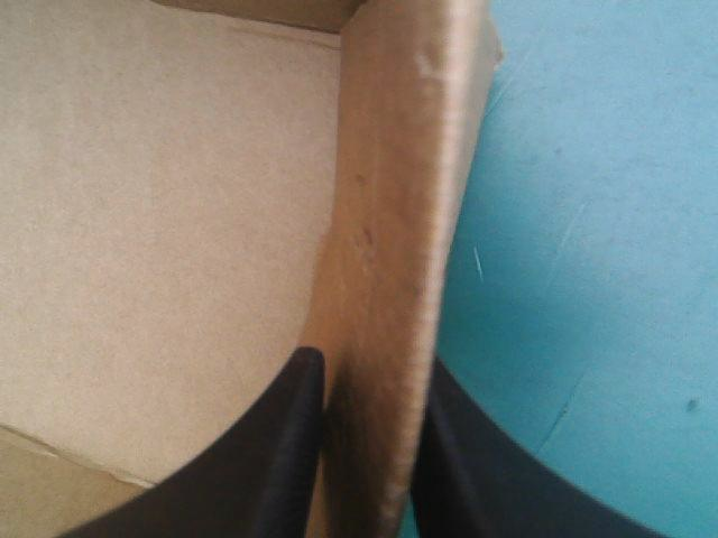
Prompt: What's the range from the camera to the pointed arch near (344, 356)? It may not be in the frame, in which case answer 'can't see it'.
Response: can't see it

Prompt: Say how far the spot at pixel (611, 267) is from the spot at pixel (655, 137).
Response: 4.1 cm

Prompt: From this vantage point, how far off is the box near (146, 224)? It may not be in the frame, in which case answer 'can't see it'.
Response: 19.6 cm

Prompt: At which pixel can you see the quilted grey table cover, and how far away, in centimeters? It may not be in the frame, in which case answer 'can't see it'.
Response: can't see it

